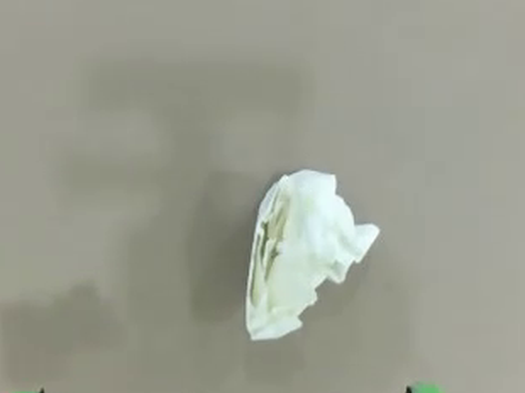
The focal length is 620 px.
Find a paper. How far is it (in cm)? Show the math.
Pixel: (309, 239)
Opposite edges: (245, 300), (340, 198)
Size in pixels = √((340 - 245)² + (300 - 198)²) = 139 px
Physical size ≈ 4.9 cm
Distance = focal length × physical size / size in pixels = 620 × 4.9 / 139 = 21.9 cm
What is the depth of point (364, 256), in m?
0.230
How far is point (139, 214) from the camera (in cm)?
22.3
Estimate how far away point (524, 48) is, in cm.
23.0
